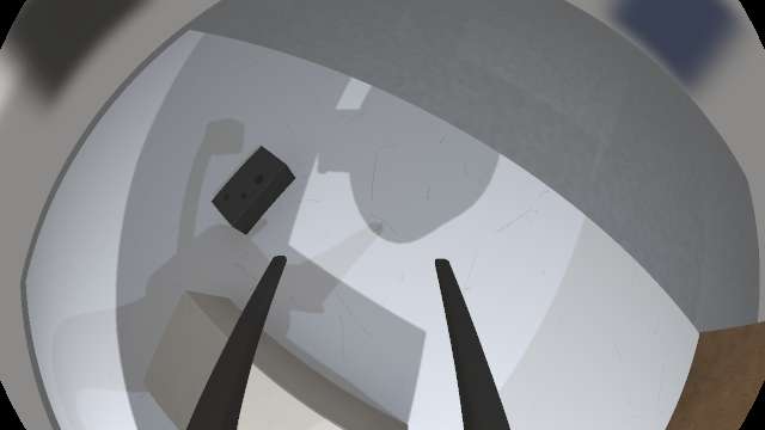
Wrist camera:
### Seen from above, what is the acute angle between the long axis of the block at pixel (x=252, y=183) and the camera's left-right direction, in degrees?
52 degrees

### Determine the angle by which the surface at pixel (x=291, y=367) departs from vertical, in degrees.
0 degrees

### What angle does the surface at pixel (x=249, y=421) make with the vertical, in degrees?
90 degrees

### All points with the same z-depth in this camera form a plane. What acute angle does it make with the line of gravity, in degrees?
69 degrees

